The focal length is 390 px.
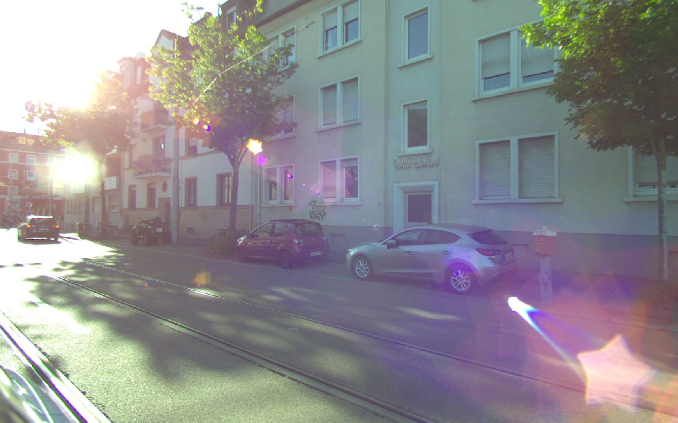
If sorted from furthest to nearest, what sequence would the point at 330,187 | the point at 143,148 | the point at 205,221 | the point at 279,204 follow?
the point at 143,148 → the point at 205,221 → the point at 279,204 → the point at 330,187

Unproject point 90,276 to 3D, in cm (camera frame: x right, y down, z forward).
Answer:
(-621, 158, 987)

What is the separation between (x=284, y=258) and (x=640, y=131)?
925cm

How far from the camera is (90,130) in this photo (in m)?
22.6

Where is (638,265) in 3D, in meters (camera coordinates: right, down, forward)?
(7.07, 1.24, 9.07)

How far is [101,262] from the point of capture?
13.3 meters

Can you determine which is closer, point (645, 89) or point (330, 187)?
point (645, 89)

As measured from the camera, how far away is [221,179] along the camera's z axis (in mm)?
22040

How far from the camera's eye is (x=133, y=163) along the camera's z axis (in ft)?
100

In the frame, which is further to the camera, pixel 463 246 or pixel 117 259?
pixel 117 259

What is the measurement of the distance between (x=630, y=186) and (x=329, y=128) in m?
10.3

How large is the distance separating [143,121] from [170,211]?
6.85m

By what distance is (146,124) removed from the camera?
26.9 metres

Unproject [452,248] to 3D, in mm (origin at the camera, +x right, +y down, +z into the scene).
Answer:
(2487, 781, 8458)

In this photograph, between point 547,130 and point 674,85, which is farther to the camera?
point 547,130

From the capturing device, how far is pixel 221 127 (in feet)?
46.8

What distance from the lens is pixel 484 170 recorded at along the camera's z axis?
11.7 m

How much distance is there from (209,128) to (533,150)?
11.1 meters

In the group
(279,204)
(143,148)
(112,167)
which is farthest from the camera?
(112,167)

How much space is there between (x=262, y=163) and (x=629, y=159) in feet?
47.6

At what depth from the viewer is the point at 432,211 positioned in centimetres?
1332

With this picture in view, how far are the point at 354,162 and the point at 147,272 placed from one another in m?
8.14

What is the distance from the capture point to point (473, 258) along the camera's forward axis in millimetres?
8046
